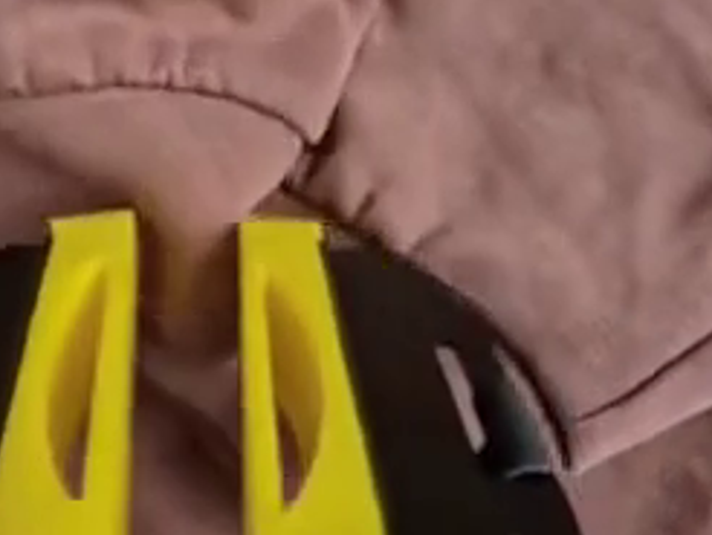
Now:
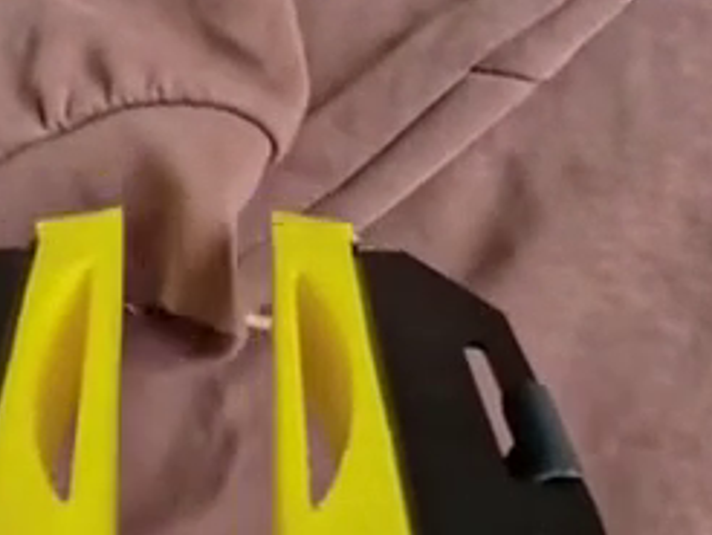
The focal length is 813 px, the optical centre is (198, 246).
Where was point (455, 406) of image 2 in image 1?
on the gripper
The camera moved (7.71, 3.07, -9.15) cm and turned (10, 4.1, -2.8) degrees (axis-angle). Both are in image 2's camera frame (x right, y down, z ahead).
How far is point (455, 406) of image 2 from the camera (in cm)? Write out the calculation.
In image 1: it moves with the camera, so can't triangulate
Depth ~ 8.5 cm
